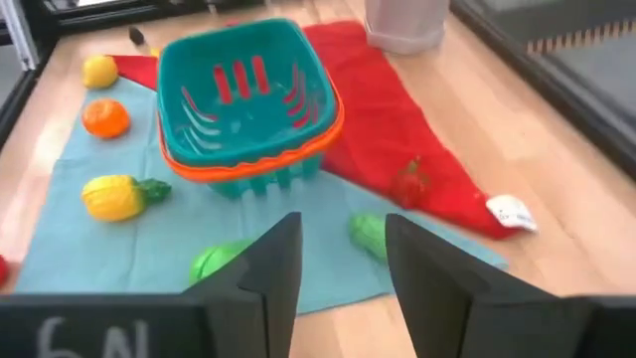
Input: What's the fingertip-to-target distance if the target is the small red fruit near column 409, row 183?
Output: roughly 230 mm
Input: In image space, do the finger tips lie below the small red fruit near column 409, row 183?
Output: yes
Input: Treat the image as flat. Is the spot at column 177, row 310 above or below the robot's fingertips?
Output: below
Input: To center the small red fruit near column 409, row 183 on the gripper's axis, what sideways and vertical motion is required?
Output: 82 mm right / 64 mm down
